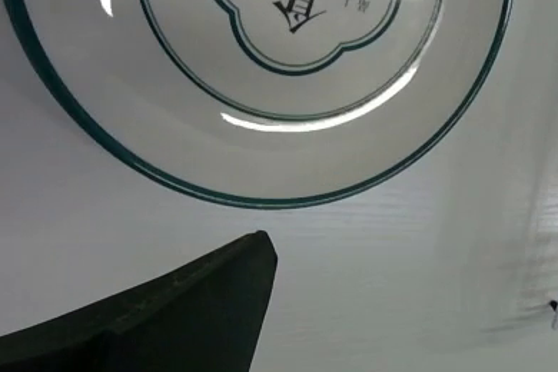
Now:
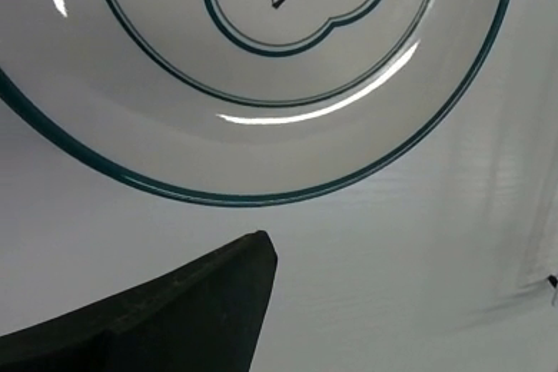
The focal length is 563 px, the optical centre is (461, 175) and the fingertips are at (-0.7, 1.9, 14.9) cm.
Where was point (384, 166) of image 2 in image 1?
[385, 180]
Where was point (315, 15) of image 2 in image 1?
[327, 40]
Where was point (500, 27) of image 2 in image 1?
[497, 54]
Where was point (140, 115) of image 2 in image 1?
[168, 118]
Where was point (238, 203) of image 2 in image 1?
[246, 204]
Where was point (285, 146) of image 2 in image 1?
[293, 154]
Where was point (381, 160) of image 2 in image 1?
[383, 174]
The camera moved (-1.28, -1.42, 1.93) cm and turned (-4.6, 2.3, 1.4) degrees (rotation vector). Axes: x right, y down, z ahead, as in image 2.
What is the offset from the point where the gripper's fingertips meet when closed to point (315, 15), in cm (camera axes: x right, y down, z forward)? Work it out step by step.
Match in image 1: (327, 40)
Lens distortion: small
With the camera's turn undone = (327, 40) rotated by (4.6, -2.3, -1.4) degrees = (296, -7)
Shift in y = -7 - 15 = -22 px
Pixels from centre = -7 - 175 = -182 px
Depth = (focal length * move down - pixels from centre * move ahead) / shift = (563 * (-1.42) - (-182) * 1.93) / (-22) = (-799.46 - (-351.26)) / (-22) = -448.2 / (-22) = 20.4 cm
Right of the camera = (x - centre x) * depth / focal length = (315 - 461) * 20.4 / 563 = -5.3 cm
Down from the camera = (y - centre y) * depth / focal length = (15 - 175) * 20.4 / 563 = -5.8 cm
From the fingertips = (right, down, depth) - fingertips = (-5.3, -5.8, 20.4) - (-0.7, 1.9, 14.9) = (-4.6, -7.7, 5.5) cm
If I closed now, would that point be between the fingertips? no
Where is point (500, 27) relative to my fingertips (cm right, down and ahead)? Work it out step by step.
Match in image 1: (497, 54)
Lens distortion: small
With the camera's turn undone = (497, 54) rotated by (4.6, -2.3, -1.4) degrees = (471, 5)
Shift in x = 471 - 500 = -29 px
Pixels from centre = 471 - 461 = 10 px
Depth = (focal length * move right - pixels from centre * move ahead) / shift = (563 * (-1.28) - 10 * 1.93) / (-29) = (-720.64 - 19.3) / (-29) = -739.94 / (-29) = 25.5 cm
Right of the camera = (x - centre x) * depth / focal length = (500 - 461) * 25.5 / 563 = 1.8 cm
Down from the camera = (y - centre y) * depth / focal length = (27 - 175) * 25.5 / 563 = -6.7 cm
From the fingertips = (right, down, depth) - fingertips = (1.8, -6.7, 25.5) - (-0.7, 1.9, 14.9) = (2.5, -8.6, 10.6) cm
If I closed now, would that point be between the fingertips? no
